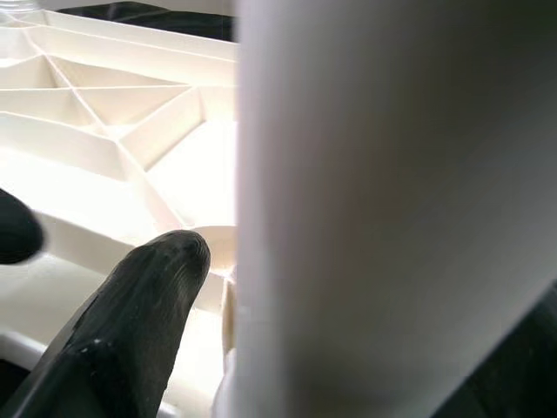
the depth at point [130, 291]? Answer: 6.2 cm
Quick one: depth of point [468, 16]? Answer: 5.2 cm
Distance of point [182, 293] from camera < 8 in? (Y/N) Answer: Y
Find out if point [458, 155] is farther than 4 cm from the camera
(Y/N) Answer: Y
